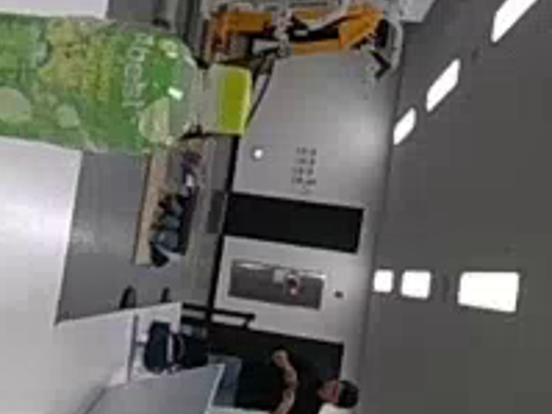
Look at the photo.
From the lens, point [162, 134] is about 10.7 in away.
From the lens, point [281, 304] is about 415.0 in away.
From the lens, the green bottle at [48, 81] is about 10.0 in away.
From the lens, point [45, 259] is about 18.5 in away.
